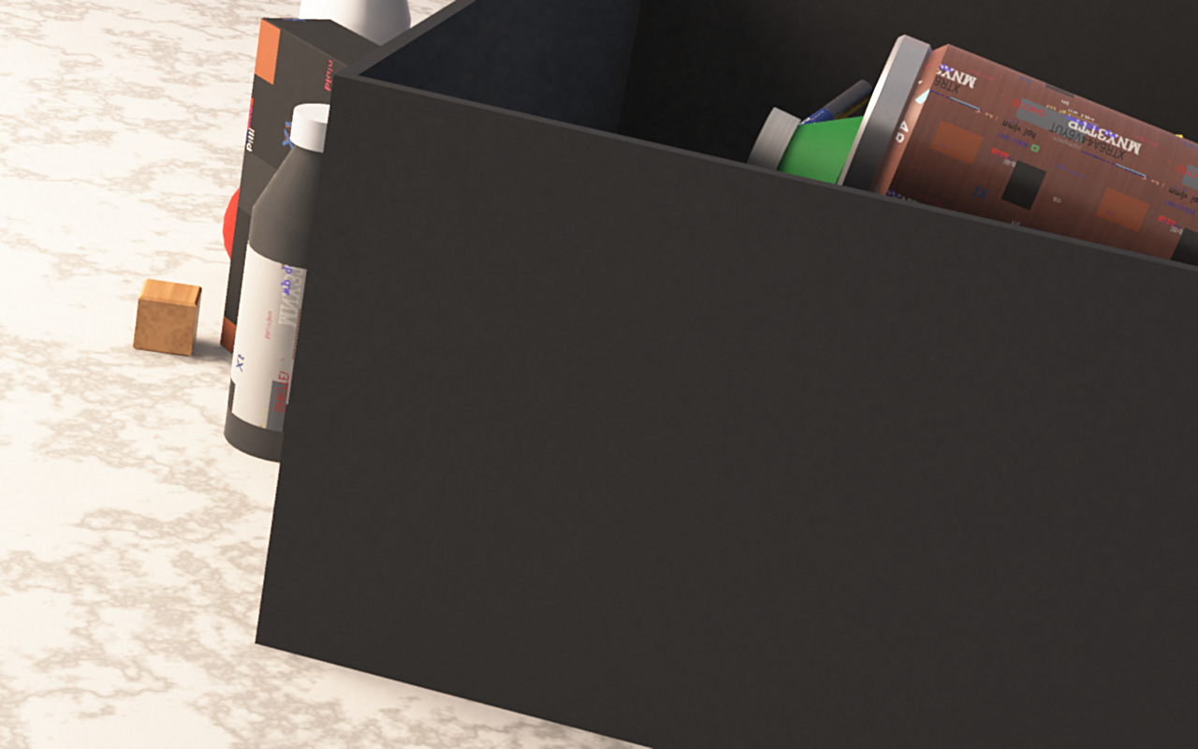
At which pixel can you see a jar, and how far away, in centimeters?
[1023, 154], 91.3 centimeters

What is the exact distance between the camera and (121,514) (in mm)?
942

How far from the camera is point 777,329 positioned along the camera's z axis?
78.0cm

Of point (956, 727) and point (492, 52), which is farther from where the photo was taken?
point (492, 52)

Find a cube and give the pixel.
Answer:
(167, 317)

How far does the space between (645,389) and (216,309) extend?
1.448ft

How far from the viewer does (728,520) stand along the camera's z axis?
2.642 feet

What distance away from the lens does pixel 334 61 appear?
3.372 ft

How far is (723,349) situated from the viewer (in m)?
0.786

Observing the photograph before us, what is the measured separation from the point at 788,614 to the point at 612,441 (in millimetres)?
88

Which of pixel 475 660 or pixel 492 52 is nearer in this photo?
pixel 475 660

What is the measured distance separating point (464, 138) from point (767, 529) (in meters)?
0.171

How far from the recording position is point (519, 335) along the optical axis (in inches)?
31.48

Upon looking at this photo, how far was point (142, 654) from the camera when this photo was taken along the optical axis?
2.749 ft

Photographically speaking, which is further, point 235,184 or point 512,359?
point 235,184

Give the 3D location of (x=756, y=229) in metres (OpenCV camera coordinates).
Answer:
(0.053, -0.048, 0.770)

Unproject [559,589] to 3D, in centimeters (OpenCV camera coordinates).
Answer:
(-1.4, 7.7, 82.7)

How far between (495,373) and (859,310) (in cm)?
13.0

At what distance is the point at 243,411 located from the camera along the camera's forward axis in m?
1.015
